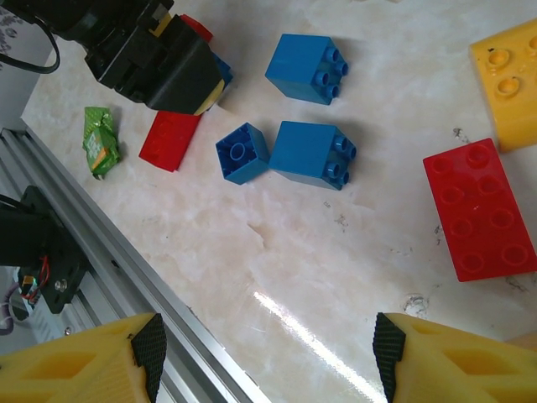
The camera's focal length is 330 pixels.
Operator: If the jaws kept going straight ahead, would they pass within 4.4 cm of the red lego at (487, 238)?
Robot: no
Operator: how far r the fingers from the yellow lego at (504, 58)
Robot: Distance is 16.8 cm.
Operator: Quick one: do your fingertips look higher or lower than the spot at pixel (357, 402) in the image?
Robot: In the image, the fingertips appear higher than the spot at pixel (357, 402).
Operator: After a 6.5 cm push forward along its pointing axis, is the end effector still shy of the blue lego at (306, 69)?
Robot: yes
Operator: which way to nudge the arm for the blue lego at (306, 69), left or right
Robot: Should be right.
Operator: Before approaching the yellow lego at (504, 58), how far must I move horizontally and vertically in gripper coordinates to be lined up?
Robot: The gripper should go 11.4 cm right and 6.8 cm up.
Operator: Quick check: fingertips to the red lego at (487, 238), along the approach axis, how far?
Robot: 5.7 cm from the fingertips.
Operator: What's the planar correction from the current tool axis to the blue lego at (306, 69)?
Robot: In the gripper's frame, pointing the fingers straight at the blue lego at (306, 69) calls for a shift of 2.4 cm right and 5.9 cm up.
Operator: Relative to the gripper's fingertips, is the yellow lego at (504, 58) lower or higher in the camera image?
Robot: The yellow lego at (504, 58) is higher in the camera image.
